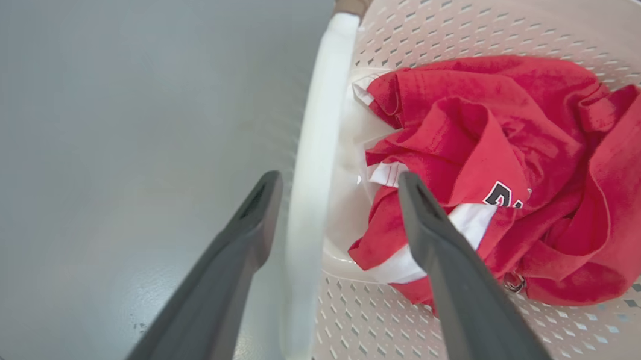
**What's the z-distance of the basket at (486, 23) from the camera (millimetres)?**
153

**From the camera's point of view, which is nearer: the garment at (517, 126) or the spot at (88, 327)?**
garment at (517, 126)

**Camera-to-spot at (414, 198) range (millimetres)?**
93

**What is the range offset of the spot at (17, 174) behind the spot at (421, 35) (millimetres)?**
37

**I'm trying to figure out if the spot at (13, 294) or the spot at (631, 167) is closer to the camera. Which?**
spot at (631, 167)

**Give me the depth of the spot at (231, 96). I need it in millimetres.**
227

